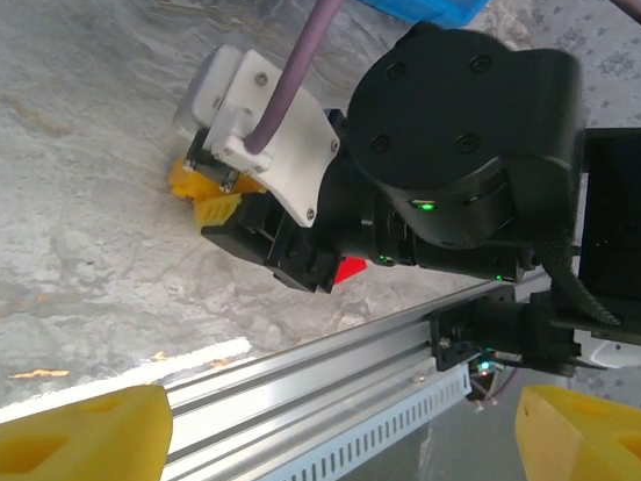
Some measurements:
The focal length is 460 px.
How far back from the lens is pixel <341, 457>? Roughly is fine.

16in

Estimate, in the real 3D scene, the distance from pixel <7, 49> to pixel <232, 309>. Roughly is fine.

8in

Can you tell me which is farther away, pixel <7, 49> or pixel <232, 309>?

pixel <232, 309>

